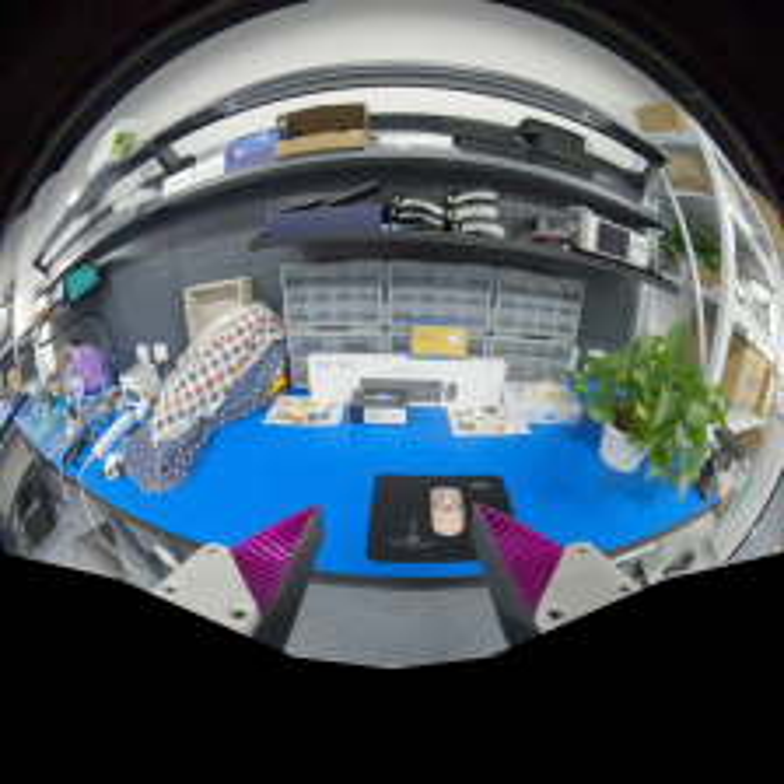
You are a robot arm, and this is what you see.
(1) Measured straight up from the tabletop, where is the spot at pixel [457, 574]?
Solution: 0.0 centimetres
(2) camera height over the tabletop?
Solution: 43.3 centimetres
